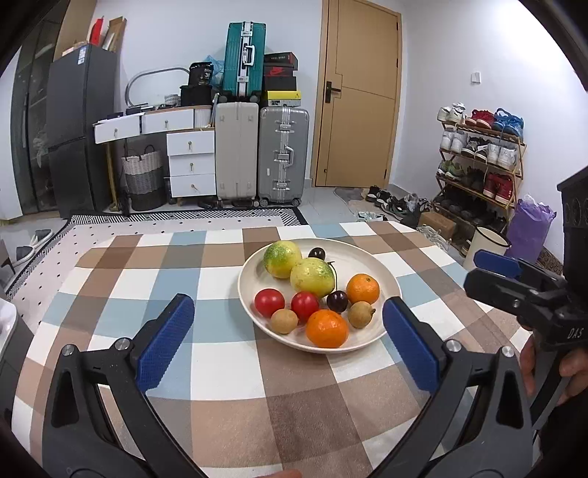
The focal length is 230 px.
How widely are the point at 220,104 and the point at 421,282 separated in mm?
1844

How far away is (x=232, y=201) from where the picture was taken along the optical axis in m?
2.096

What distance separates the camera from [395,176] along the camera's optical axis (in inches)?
113.47

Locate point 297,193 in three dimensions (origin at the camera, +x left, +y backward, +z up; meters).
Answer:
(-0.094, -2.114, 0.347)

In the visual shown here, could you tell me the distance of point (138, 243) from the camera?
1.443 feet

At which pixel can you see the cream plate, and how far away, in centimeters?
(382, 270), 37.5 centimeters

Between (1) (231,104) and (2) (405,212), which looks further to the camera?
(2) (405,212)

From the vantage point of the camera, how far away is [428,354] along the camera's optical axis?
64 mm

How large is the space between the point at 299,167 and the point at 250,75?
0.970 metres

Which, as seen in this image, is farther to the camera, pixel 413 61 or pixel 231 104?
pixel 413 61

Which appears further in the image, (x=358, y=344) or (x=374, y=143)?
(x=374, y=143)

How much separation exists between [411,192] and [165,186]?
9.501 feet

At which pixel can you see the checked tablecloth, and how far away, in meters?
(228, 368), 0.230 meters

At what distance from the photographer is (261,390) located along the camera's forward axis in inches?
8.19

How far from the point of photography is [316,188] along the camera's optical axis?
9.068 feet

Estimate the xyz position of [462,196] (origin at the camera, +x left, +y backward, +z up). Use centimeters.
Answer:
(-169.7, -169.3, 33.2)

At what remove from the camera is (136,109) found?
5.163 feet

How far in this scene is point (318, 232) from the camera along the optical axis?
54.5cm

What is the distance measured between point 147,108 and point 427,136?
3.052 meters
